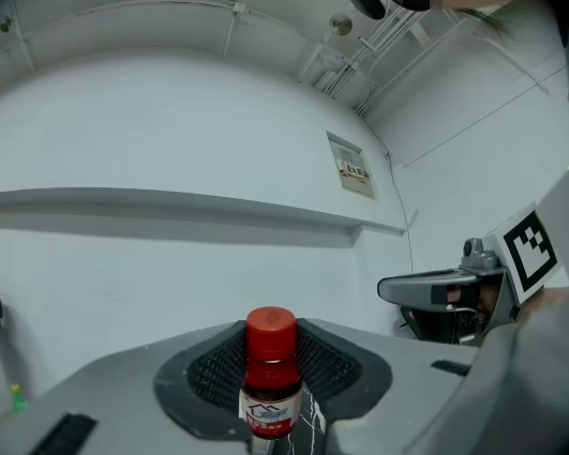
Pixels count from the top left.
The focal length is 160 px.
<question>How much distance lies between the surface at (x=299, y=127) and the surface at (x=362, y=255), point to point? (in inches)</question>
<answer>~38.9in</answer>
<question>Locate a bottle with one point.</question>
<answer>(x=272, y=381)</answer>
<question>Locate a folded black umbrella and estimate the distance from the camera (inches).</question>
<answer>Not in the image</answer>
<question>Which one is deeper in the image, the surface at (x=339, y=119) or the surface at (x=257, y=324)?</question>
<answer>The surface at (x=339, y=119)</answer>
